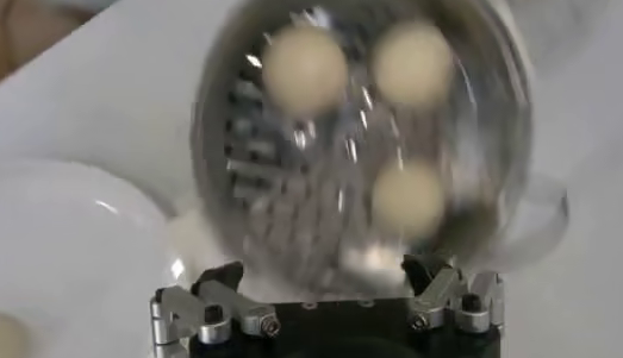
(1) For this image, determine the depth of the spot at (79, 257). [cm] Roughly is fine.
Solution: Approx. 47 centimeters
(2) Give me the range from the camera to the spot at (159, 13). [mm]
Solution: Approx. 459 millimeters
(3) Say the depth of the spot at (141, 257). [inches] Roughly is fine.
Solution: Approx. 19 inches
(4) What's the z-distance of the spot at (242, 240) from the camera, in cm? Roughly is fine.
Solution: Approx. 33 centimeters
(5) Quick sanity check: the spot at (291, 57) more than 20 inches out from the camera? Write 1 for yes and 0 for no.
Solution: 0
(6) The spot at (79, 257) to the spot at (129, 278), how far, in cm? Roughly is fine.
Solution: Approx. 6 centimeters
